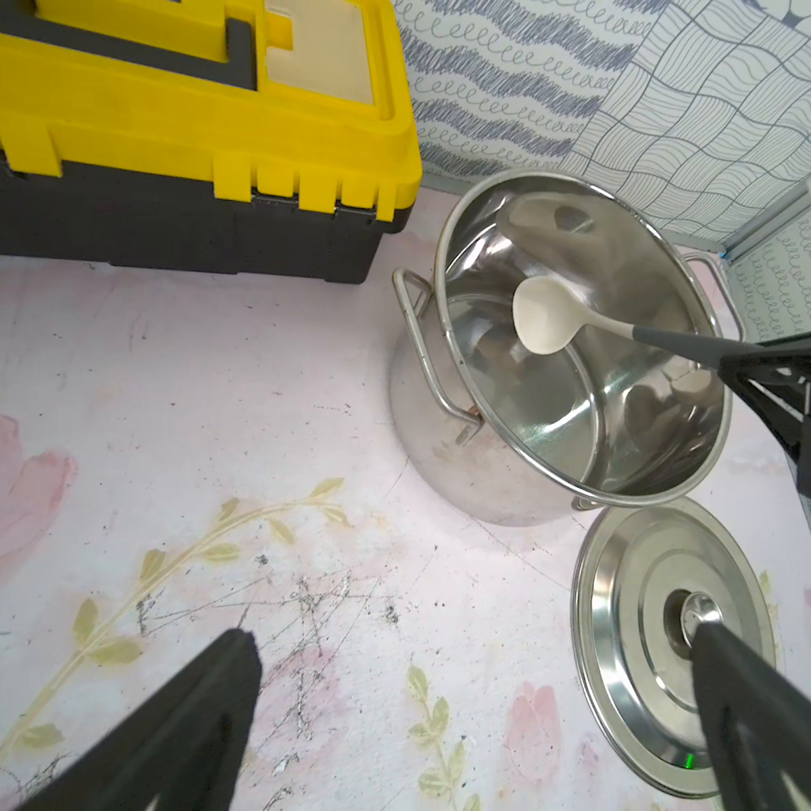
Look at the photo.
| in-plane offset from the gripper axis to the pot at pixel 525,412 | 5.6cm to the right / 15.0cm down |
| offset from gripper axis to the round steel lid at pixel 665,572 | 20.2cm to the right / 28.3cm down |
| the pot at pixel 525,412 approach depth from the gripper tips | 36.8cm |
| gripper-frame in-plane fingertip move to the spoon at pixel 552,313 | 8.3cm to the right / 5.6cm down |
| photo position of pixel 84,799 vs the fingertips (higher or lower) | lower |
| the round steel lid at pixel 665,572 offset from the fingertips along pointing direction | 28.4cm |
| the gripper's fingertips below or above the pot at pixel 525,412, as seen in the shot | below |
